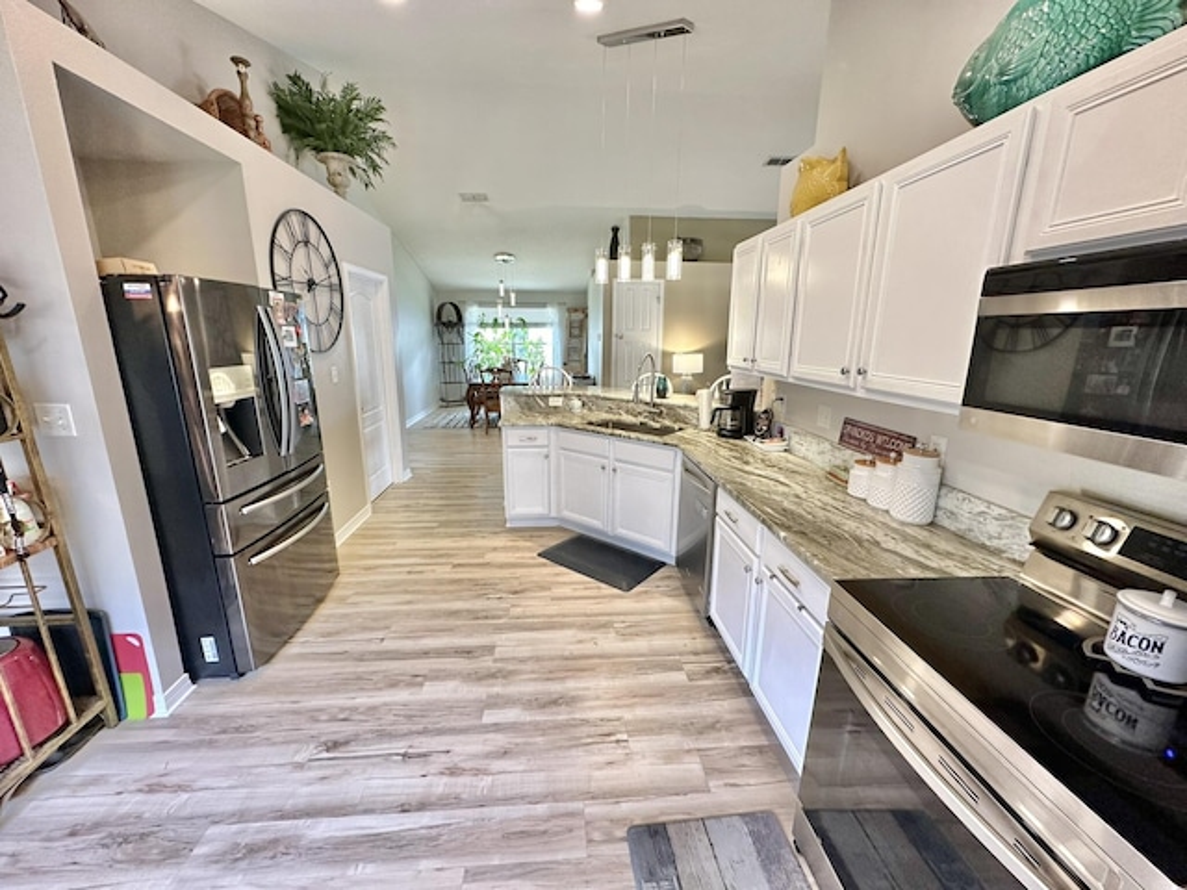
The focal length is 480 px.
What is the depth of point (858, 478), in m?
1.993
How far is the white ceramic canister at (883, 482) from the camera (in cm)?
187.5
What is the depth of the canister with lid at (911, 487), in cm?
171.1
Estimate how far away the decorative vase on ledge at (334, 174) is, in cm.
344.2
